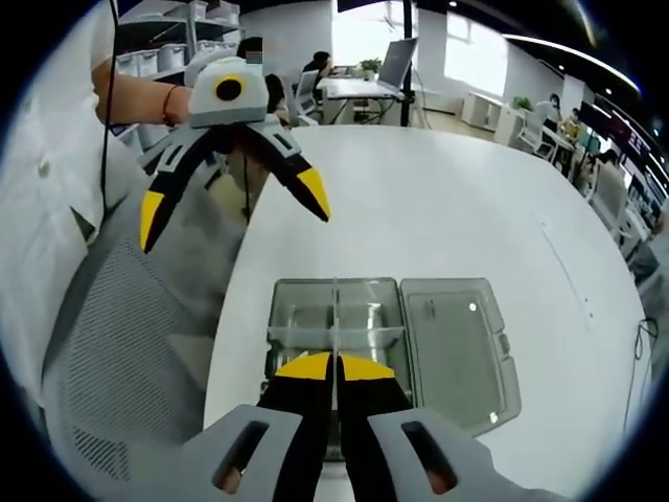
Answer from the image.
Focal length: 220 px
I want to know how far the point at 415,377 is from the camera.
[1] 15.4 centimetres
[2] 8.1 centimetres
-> 1
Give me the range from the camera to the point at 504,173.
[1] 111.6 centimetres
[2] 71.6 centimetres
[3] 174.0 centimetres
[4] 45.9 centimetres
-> 4
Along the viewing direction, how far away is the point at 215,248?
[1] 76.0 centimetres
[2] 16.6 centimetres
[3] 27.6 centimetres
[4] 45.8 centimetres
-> 3
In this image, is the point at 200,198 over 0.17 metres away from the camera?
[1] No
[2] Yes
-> 2
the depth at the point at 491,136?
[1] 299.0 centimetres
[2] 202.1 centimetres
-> 1
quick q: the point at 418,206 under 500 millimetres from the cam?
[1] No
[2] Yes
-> 2
